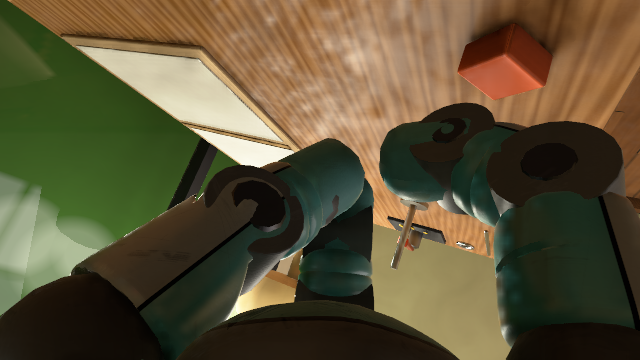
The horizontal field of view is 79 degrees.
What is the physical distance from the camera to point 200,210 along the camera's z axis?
75 millimetres

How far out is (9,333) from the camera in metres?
0.051

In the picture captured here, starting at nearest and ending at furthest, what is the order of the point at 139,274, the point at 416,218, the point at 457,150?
the point at 139,274
the point at 457,150
the point at 416,218

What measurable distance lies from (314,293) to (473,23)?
0.282m

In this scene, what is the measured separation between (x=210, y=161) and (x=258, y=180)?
1416 millimetres

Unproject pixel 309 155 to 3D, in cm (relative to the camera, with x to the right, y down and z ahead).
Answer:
(-0.3, -0.7, 10.5)

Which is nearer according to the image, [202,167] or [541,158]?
[541,158]

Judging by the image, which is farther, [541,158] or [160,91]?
[160,91]

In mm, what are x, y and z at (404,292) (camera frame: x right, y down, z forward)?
(562, 748, 2574)

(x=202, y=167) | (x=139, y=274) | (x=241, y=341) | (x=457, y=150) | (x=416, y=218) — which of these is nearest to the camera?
(x=241, y=341)

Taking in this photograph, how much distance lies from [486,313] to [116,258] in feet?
8.684

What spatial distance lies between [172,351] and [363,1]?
1.085 feet

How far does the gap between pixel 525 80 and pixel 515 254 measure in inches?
11.25

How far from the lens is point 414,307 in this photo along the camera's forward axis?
2.519 meters

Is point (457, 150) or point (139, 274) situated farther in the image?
point (457, 150)

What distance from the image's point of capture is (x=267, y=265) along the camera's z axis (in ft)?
0.269

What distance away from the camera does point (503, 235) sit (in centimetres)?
7.2

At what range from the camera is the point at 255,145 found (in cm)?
88.2

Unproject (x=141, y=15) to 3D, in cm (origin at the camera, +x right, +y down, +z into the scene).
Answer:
(-23.3, -21.4, 50.5)

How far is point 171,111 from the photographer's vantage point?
0.866m

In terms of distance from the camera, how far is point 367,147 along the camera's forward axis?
2.181ft

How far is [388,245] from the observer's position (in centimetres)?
272.3
